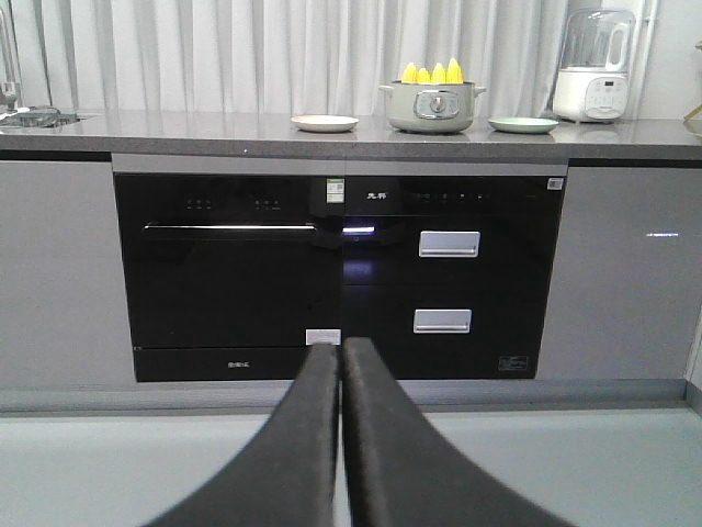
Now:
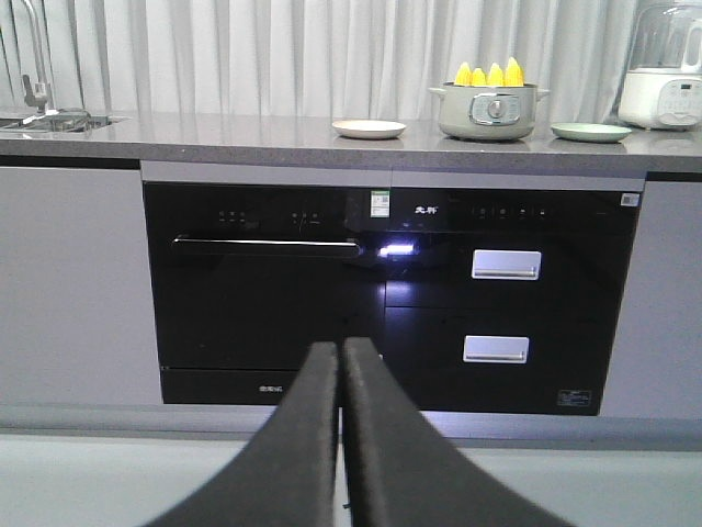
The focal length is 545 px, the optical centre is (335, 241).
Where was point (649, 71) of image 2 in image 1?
[578, 70]
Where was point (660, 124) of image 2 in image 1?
[588, 118]
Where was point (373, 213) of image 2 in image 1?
[329, 199]
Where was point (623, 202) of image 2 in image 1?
[549, 186]
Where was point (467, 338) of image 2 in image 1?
[417, 312]
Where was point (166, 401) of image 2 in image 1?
[139, 379]
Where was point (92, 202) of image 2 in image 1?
[66, 193]
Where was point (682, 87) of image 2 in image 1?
[606, 84]
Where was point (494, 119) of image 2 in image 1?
[436, 113]
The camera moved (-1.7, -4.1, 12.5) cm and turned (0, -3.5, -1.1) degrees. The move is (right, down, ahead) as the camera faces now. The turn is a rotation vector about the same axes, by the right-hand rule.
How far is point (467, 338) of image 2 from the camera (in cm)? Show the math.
Same point in image 1: (417, 312)
Lens distortion: small
Corrected for the turn = (417, 312) rotated by (0, 3.5, 1.1) degrees = (450, 315)
Parallax in y = 315 - 338 = -23 px
Pixels from centre = 315 - 241 = 74 px
Depth = (focal length * move down - pixels from centre * move ahead) / parallax = (545 * (-4.1) - 74 * 12.5) / (-23) = (-2234.5 - 925) / (-23) = -3159.5 / (-23) = 137.4 cm
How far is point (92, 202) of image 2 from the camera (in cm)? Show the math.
Same point in image 1: (66, 193)
Lens distortion: small
Corrected for the turn = (66, 193) rotated by (0, 3.5, 1.1) degrees = (107, 190)
Parallax in x = 107 - 92 = 15 px
Pixels from centre = 107 - 335 = -228 px
Depth = (focal length * move right - pixels from centre * move ahead) / parallax = (545 * (-1.7) - (-228) * 12.5) / 15 = (-926.5 - (-2850)) / 15 = 1923.5 / 15 = 128.2 cm
